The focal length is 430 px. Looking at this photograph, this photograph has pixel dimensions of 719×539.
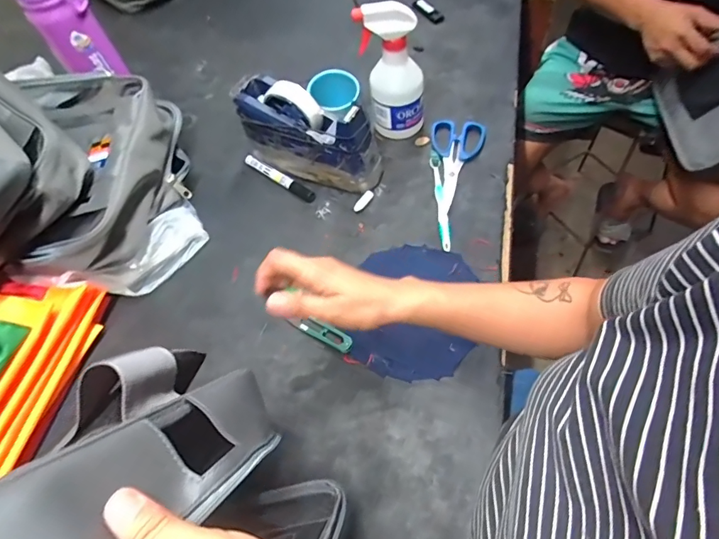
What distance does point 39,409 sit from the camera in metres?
0.481

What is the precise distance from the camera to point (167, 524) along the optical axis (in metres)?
0.208

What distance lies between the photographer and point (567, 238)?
1.426m

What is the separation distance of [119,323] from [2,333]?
114 mm

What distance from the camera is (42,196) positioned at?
499mm

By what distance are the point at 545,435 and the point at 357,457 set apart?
0.241m

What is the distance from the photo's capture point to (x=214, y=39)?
0.900 meters

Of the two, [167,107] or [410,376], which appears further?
[167,107]

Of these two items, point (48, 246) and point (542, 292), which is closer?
point (542, 292)

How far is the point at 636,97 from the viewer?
0.881m

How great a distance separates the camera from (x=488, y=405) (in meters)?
0.464

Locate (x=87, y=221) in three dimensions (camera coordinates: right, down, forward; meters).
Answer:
(-0.310, -0.055, 0.526)

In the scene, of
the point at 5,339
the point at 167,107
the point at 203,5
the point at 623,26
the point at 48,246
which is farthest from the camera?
the point at 203,5

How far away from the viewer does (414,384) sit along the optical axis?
0.483 meters

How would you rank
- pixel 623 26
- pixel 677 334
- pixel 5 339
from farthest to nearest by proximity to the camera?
pixel 623 26 → pixel 5 339 → pixel 677 334

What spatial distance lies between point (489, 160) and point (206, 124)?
46.9cm

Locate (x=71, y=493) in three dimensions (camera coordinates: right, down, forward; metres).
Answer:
(-0.124, 0.097, 0.201)

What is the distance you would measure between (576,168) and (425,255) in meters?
1.363

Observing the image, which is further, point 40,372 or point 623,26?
point 623,26

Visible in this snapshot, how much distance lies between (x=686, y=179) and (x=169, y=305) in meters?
0.938

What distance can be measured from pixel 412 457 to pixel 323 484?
9.3cm

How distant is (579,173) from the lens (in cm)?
162.9

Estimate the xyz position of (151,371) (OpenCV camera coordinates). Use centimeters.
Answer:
(-13.1, 6.5, 28.9)
